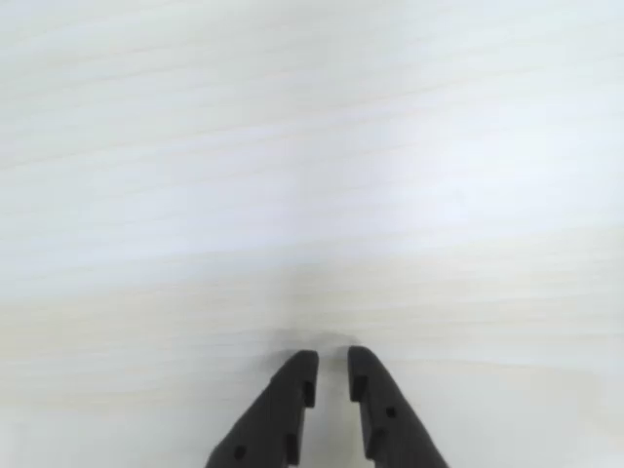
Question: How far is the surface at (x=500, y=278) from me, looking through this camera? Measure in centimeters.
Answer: 12.2 cm

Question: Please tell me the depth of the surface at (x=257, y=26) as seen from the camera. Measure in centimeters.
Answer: 13.1 cm

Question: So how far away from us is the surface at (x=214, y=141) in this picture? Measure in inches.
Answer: 5.3 in

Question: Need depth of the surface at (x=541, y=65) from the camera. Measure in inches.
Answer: 4.7 in

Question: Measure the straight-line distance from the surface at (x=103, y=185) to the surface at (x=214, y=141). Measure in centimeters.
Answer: 5.0 cm

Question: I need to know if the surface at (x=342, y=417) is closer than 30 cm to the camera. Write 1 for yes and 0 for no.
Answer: 1

